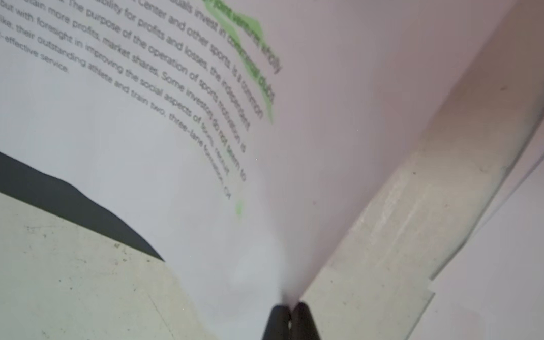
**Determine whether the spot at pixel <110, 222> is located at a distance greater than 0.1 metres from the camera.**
Yep.

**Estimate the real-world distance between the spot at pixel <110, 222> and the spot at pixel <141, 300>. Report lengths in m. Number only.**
0.055

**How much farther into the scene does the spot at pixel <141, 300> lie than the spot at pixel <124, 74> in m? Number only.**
0.080

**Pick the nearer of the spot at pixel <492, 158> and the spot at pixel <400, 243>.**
spot at pixel <492, 158>

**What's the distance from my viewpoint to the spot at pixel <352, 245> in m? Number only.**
0.146

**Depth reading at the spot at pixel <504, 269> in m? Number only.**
0.131

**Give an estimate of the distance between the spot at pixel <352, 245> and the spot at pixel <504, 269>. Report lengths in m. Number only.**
0.057

